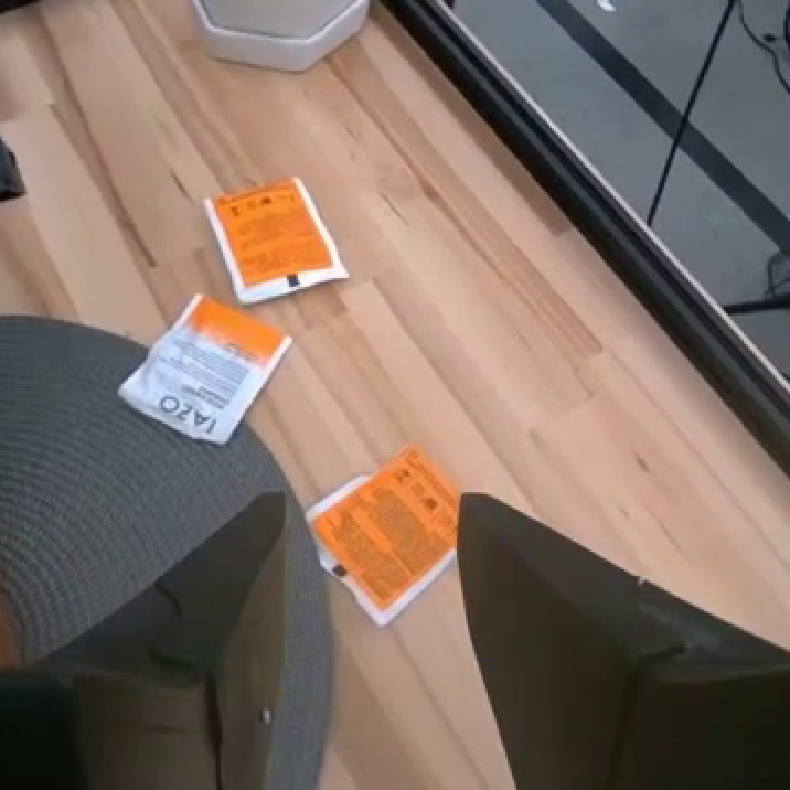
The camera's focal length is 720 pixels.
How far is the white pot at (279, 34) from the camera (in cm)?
49.1
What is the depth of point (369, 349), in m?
0.40
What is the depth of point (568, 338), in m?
0.41
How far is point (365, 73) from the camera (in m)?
0.49
